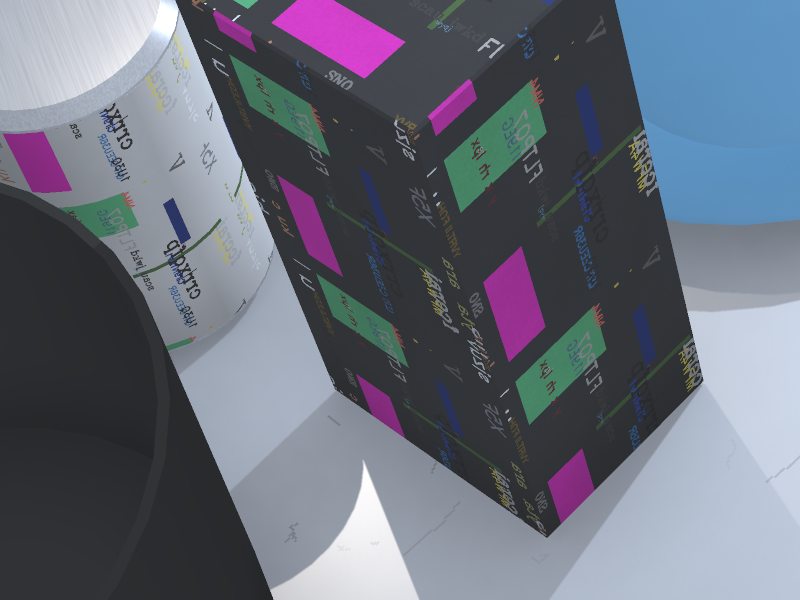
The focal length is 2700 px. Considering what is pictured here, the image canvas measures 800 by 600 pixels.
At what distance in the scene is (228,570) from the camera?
0.682 meters

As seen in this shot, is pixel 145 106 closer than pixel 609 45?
No

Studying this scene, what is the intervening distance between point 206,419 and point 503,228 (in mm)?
168

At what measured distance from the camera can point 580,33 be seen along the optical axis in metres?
0.634

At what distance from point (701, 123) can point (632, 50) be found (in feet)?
0.129

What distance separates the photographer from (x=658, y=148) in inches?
31.54

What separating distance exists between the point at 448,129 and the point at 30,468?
8.84 inches

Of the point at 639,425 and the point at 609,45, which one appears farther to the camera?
the point at 639,425

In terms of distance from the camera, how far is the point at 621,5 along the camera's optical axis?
0.847m

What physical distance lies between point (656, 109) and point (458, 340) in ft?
0.548

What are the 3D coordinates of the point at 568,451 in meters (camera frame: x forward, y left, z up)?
(0.720, -0.045, -0.040)

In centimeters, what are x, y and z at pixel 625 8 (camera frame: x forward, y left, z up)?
(84.6, -7.1, 9.1)

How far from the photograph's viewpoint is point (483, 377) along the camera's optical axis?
2.240 feet

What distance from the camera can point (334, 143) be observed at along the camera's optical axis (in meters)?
0.647

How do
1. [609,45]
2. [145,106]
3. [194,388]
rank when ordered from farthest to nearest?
[194,388], [145,106], [609,45]

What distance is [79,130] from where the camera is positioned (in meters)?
0.726

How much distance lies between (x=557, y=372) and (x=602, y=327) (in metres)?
0.018

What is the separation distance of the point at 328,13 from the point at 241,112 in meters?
0.052

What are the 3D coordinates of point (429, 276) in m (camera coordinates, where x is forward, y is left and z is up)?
(0.661, -0.007, 0.006)

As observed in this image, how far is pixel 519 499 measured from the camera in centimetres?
72.8

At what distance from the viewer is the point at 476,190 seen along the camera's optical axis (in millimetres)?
634

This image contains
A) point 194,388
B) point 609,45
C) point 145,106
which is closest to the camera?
point 609,45
